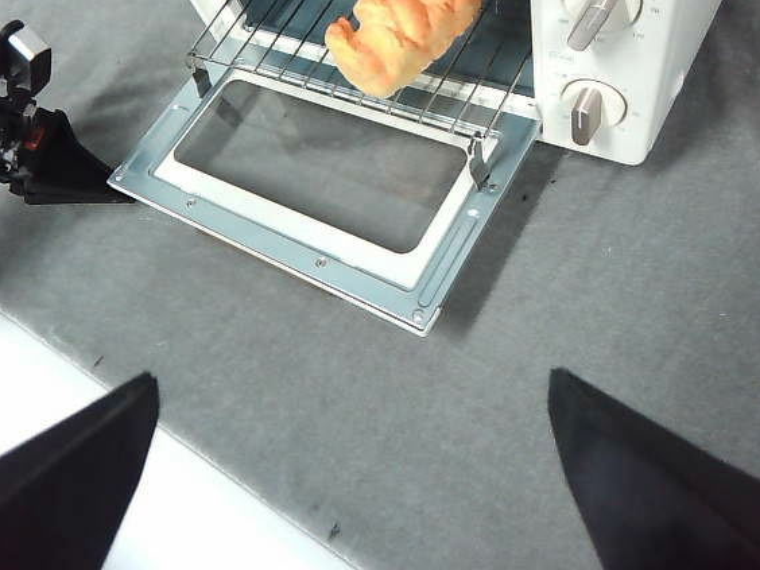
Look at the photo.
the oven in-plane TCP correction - right by 5.4 inches / up by 2.9 inches
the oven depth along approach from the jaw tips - 7.4 inches
